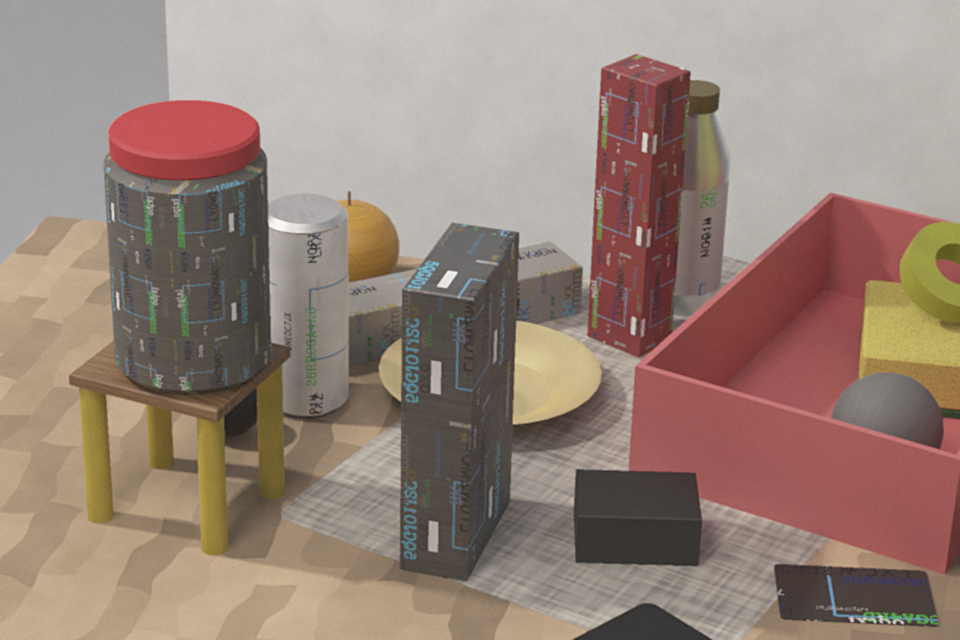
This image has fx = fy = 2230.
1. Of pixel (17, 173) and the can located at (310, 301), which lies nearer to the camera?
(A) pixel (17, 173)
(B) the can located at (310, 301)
(B)
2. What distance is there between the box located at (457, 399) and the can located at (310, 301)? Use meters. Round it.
0.2 meters
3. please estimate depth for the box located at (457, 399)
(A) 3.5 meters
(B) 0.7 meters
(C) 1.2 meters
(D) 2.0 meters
(C)
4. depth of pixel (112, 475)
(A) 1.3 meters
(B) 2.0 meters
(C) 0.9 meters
(A)
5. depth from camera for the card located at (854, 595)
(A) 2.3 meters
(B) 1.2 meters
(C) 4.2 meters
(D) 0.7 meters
(B)
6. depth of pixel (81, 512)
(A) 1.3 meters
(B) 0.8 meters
(A)
